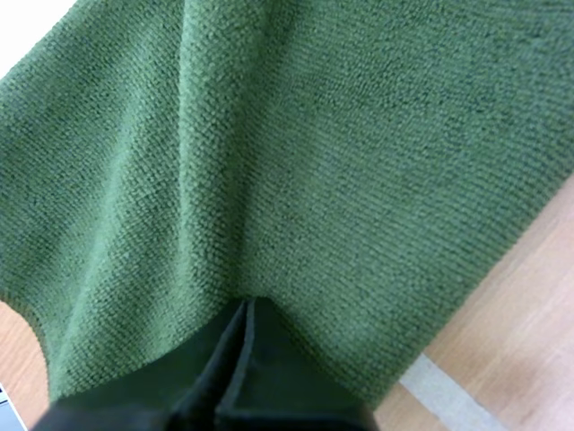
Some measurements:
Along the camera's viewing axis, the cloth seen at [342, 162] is 4.2 in out.
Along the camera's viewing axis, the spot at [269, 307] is 4.1 in out.
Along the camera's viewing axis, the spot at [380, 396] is 3.8 in out.
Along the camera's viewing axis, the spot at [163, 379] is 2.4 in out.
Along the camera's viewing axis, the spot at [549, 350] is 3.8 in out.
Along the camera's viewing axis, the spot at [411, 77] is 4.0 in out.
